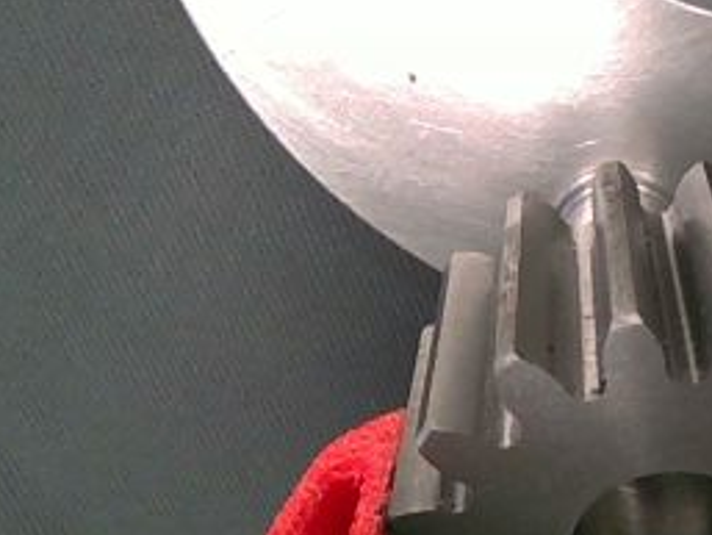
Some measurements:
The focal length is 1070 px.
**what is distance between point x=477, y=334 and point x=306, y=386
(Unit: centimetres) Round it. Tell me briefly.**
7 cm

**what is distance between point x=488, y=314 and point x=23, y=139
(Unit: centimetres) Round it. Tell me briefly.**
8 cm

**what is distance between point x=156, y=73 and point x=685, y=331
(Unit: centimetres) Round it. Tell me briefly.**
8 cm

**How far does point x=306, y=386 lie from the point of view of this shot? (Unit: centimetres) Round it. Tell me briefly.**
15 cm, roughly.

**Can you tell me whether point x=23, y=139 or point x=433, y=478 is closer to the camera? Tell me briefly.**
point x=433, y=478

**Give me the depth of point x=685, y=331. (Unit: centimetres) Round it. Answer in a sentence.**
It's roughly 8 cm from the lens.

